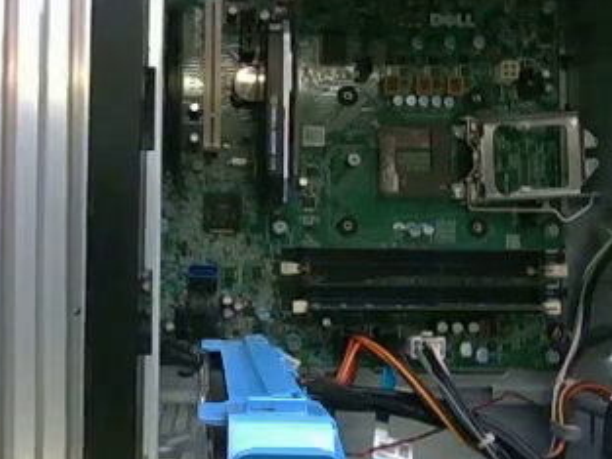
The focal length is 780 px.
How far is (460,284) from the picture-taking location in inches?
17.60

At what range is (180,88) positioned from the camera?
436 millimetres

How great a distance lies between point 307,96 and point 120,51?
0.602 feet

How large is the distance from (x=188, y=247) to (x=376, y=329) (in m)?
0.113

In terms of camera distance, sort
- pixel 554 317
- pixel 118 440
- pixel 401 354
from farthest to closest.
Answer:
pixel 554 317 → pixel 401 354 → pixel 118 440

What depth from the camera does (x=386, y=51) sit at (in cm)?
45.7

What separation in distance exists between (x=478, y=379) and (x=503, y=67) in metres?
0.178

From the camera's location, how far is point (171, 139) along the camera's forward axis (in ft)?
1.426

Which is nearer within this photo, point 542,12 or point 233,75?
point 233,75

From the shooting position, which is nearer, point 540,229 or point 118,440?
point 118,440

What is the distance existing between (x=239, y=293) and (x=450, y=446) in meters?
0.151

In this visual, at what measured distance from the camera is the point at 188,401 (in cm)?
42.2

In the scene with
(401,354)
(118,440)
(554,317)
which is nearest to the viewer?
(118,440)

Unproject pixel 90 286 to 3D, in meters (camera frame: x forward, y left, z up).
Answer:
(0.273, 0.077, -0.020)

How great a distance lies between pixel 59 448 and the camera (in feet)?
1.429

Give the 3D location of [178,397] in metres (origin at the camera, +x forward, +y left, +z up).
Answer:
(0.426, 0.071, -0.093)

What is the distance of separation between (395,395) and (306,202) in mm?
118

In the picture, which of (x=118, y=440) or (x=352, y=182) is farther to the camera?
(x=352, y=182)

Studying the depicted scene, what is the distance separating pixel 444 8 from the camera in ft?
1.522

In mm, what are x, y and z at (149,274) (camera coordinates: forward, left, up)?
(281, 57, -16)

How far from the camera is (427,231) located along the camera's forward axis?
445 millimetres

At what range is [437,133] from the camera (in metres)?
0.455

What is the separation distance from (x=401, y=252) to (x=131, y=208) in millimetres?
204
